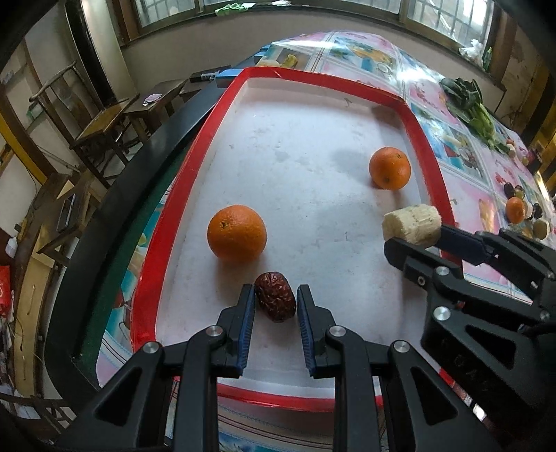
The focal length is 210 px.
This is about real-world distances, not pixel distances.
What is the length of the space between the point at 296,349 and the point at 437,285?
8.3 cm

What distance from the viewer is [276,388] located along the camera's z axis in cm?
10.0

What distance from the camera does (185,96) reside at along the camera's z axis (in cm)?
81.1

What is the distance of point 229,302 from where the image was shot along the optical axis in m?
0.121

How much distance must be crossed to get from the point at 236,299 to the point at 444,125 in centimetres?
36.6

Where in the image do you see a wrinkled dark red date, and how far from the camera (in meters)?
[275, 301], 0.105 meters

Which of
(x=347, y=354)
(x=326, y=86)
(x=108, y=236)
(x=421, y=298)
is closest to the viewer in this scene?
(x=347, y=354)

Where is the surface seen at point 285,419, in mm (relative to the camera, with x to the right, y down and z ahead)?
(6, 112, 94)

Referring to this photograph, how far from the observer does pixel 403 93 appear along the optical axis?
0.758 ft

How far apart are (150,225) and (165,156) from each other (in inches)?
3.14

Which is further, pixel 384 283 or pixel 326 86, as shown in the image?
pixel 326 86

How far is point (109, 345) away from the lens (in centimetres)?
11.1

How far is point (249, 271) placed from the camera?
12.9 centimetres

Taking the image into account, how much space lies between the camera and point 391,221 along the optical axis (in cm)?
11.5

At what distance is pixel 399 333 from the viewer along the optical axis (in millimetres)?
111

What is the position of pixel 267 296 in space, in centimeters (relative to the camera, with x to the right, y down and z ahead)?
(-0.4, 3.1, 10.7)

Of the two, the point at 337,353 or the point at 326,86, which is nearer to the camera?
the point at 337,353

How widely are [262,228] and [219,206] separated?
4.8 cm
